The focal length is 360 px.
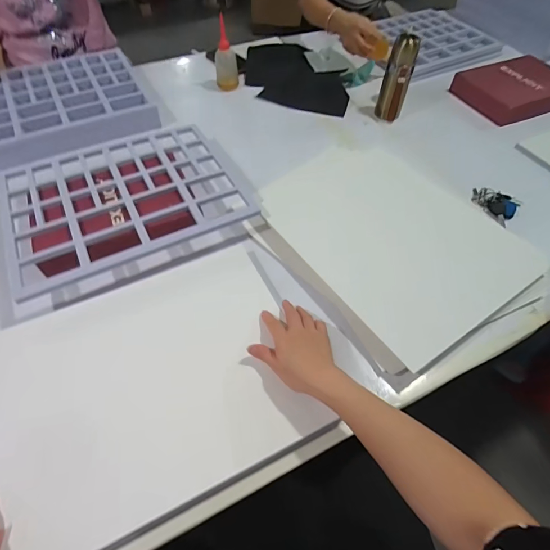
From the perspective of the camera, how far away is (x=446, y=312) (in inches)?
33.01

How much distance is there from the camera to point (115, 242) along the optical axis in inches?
25.20

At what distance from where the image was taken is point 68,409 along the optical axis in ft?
1.576

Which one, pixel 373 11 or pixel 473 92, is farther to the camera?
pixel 373 11

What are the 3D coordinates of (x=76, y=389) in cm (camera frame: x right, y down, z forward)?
(-27.7, 16.0, 49.7)

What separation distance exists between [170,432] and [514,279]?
0.690m

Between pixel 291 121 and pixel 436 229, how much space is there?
0.488 meters

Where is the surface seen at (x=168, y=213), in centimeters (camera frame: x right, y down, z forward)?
(-20.3, -11.7, 68.1)

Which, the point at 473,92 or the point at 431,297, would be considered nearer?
the point at 431,297

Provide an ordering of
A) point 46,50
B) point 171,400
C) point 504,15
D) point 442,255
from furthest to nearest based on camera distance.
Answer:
point 504,15
point 46,50
point 442,255
point 171,400

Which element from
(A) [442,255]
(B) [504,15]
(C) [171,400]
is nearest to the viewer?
(C) [171,400]

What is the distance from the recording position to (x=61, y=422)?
1.542 feet

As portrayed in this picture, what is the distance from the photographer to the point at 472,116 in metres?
1.011

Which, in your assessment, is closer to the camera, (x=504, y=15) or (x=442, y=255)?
(x=442, y=255)

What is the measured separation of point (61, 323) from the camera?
53.9 cm

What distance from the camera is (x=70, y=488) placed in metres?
0.433

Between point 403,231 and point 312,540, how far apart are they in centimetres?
68.8

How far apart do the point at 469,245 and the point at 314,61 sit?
2.664ft

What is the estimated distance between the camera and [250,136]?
3.340ft

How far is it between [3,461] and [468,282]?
34.25 inches

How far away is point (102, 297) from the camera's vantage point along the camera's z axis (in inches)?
22.44

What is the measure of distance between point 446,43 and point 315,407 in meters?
1.363

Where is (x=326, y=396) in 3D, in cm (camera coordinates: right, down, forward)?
(6.2, 14.6, 42.8)
